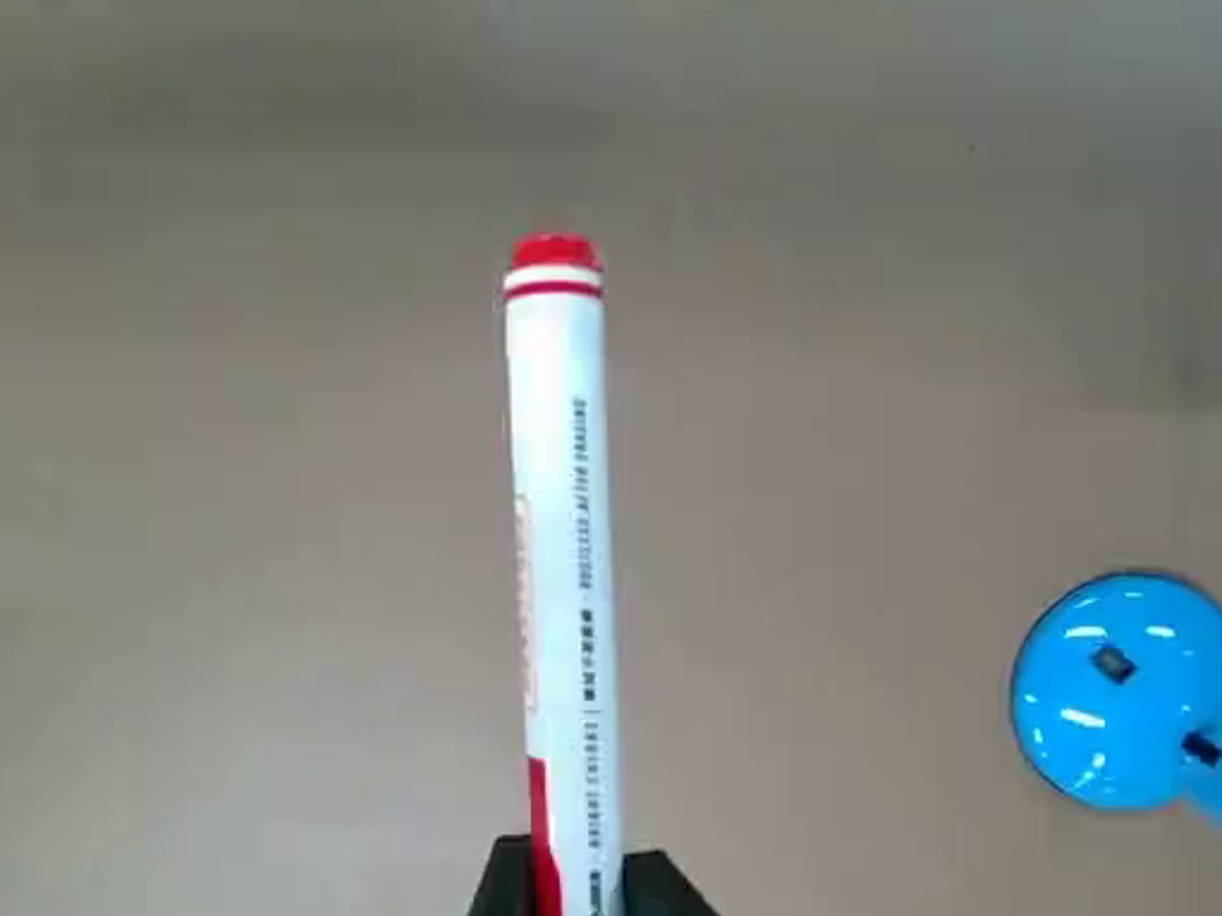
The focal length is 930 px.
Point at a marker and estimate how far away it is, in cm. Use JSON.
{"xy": [553, 285], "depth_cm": 13.4}
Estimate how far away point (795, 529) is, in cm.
52.9
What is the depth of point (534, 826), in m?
0.143
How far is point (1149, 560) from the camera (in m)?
0.541
